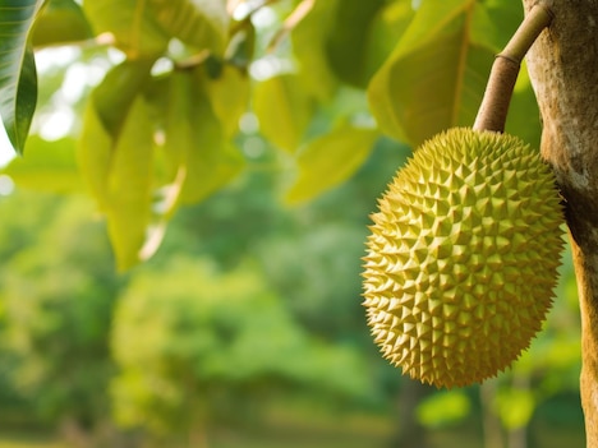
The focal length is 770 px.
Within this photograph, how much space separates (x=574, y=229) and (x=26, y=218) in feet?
29.2

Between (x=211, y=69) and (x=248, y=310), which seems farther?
(x=248, y=310)

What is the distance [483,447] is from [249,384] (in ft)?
13.2

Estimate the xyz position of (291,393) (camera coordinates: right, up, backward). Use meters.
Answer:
(-0.07, -1.71, -7.77)

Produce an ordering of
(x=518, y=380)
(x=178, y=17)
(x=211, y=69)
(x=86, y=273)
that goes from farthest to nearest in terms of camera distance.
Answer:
1. (x=86, y=273)
2. (x=518, y=380)
3. (x=211, y=69)
4. (x=178, y=17)

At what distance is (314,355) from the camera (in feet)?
24.3

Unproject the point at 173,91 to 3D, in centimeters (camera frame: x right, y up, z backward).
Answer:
(-13, 14, -82)

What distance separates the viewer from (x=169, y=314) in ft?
20.9

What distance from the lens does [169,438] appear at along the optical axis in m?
7.94

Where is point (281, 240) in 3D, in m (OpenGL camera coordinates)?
(-0.20, -0.19, -9.04)

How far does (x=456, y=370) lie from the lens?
43 cm

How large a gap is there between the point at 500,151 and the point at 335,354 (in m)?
7.50

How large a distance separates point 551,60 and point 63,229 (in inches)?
311

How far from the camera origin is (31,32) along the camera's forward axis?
0.44m

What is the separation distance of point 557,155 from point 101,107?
0.48 m

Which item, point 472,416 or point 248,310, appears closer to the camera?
point 248,310

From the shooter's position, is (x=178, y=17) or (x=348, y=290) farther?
(x=348, y=290)

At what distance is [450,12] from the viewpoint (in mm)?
613

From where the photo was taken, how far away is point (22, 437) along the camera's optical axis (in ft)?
30.1

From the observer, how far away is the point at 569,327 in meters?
3.73

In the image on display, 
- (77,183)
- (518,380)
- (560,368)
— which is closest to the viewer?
(77,183)

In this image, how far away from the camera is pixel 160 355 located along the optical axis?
6.19m

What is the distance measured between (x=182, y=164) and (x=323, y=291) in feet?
24.1
